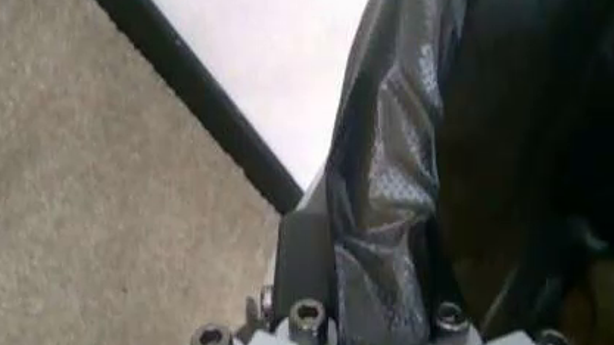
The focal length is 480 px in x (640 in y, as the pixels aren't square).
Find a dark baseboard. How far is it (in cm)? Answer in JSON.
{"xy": [203, 99], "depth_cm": 54.7}
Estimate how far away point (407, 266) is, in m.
0.096
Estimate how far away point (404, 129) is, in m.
0.102
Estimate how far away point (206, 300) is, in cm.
54.5
